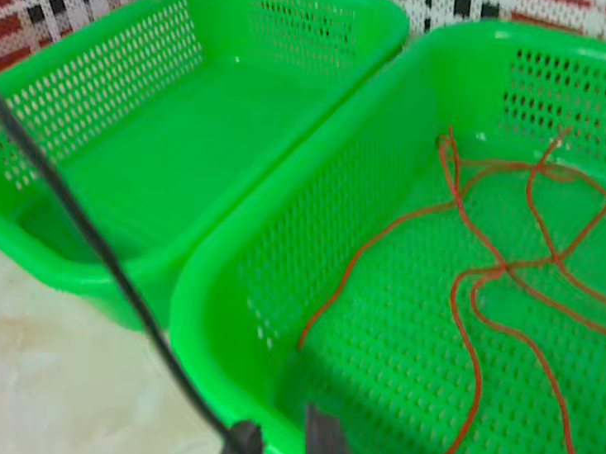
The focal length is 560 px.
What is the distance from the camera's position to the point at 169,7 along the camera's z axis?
21.74 inches

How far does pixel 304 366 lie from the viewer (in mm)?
361

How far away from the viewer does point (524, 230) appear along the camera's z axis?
42.1 centimetres

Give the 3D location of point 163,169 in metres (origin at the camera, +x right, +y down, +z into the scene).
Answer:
(-0.128, -0.051, 0.499)

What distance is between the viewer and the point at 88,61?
0.495m

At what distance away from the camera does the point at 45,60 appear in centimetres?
46.5

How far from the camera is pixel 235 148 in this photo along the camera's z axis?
512mm

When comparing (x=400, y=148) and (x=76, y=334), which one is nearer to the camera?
(x=76, y=334)

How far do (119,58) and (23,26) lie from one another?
268mm

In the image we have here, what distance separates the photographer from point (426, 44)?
17.28 inches

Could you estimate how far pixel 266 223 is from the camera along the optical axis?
0.326m

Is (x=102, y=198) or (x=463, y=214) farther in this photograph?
(x=102, y=198)

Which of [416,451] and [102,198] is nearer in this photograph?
[416,451]

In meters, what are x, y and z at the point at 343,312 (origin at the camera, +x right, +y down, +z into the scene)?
(0.026, 0.051, 0.384)

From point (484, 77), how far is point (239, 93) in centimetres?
24.5

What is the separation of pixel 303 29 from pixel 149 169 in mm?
208

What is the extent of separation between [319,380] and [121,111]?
0.328m
